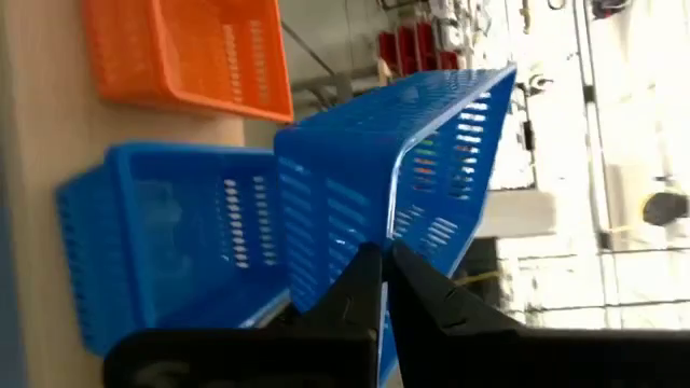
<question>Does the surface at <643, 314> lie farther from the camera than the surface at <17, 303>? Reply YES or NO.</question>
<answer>YES</answer>
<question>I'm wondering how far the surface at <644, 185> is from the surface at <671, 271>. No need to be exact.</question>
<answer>0.8 metres</answer>
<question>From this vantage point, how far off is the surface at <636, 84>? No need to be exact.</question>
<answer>3.1 metres</answer>
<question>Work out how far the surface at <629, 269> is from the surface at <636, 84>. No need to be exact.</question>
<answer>1.7 metres</answer>
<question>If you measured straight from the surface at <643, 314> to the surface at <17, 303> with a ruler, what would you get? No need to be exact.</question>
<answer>4.4 metres</answer>
